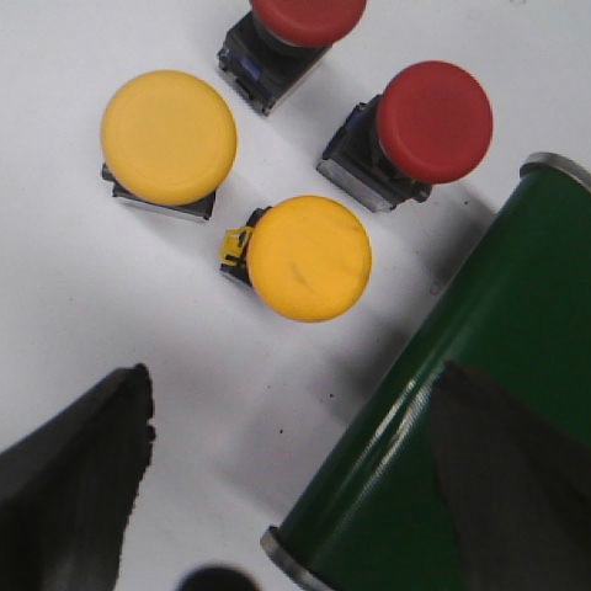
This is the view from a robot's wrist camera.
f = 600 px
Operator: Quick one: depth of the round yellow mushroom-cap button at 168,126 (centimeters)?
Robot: Its depth is about 17.2 cm.
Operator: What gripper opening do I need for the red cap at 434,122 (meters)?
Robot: 0.038 m, roughly.
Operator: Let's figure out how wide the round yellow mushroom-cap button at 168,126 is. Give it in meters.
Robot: 0.038 m or so.
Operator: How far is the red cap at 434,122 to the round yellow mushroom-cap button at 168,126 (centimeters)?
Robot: Around 8.1 cm, point to point.
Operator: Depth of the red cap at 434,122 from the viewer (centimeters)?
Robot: I'd estimate 18.8 cm.
